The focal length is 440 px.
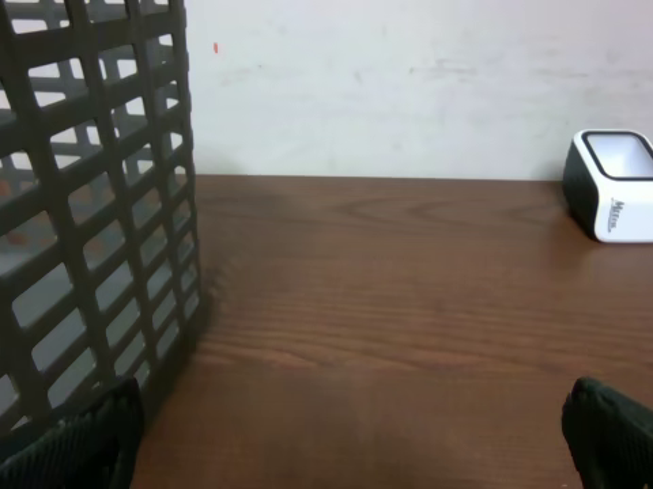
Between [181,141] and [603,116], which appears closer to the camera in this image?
[181,141]

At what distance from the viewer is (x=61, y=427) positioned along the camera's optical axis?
0.08 meters

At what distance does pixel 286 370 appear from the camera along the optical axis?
0.33 meters

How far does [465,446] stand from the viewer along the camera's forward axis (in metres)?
0.27

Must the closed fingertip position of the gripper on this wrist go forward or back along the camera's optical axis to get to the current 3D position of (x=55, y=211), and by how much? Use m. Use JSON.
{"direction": "forward", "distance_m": 0.077}

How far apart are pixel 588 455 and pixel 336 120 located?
0.55m

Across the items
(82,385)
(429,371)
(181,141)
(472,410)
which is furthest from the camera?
(429,371)

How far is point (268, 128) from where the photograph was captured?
24.11 inches

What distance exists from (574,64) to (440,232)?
276 mm

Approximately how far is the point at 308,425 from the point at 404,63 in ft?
1.46

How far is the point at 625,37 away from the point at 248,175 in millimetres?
512

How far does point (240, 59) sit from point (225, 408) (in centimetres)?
43.9

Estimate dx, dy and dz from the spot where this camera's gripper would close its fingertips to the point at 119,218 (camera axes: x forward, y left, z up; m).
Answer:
(0.116, 0.101, 0.046)

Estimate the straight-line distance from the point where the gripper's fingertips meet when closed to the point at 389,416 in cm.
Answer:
21.6

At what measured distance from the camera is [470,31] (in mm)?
520

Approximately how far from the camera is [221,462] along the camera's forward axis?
0.27 m

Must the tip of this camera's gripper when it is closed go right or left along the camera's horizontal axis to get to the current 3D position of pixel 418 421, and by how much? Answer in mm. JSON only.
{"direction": "right", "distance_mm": 56}

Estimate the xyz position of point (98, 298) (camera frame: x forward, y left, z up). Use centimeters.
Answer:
(20.5, 10.3, -2.4)

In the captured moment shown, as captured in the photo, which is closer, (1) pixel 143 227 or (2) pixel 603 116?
(1) pixel 143 227

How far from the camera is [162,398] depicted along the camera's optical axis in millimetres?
309

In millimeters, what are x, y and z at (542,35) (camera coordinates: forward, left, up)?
(512, -259, 250)

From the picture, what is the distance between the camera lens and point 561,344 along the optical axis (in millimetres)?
337

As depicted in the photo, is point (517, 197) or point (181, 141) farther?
point (517, 197)

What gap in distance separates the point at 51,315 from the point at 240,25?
47.6 cm

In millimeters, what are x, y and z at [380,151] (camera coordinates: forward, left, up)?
(609, -75, 129)

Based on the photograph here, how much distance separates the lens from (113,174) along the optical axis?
203 mm

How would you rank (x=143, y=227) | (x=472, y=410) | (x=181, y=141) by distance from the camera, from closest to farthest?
(x=143, y=227)
(x=181, y=141)
(x=472, y=410)
